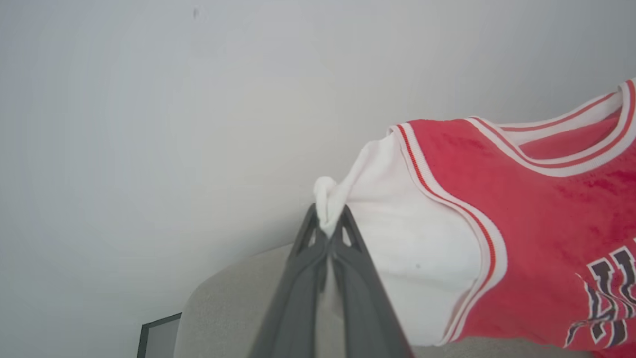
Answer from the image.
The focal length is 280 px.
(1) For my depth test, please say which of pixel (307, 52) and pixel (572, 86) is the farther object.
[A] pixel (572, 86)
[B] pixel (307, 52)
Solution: A
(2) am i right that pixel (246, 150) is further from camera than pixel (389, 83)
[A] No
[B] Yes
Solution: B
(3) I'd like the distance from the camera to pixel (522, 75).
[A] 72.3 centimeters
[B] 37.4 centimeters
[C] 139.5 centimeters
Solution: B
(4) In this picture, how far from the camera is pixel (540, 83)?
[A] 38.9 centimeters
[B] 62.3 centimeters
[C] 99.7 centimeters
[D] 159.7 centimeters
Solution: A
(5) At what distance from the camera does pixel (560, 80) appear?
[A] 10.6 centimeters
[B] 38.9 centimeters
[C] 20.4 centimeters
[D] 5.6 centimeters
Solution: B
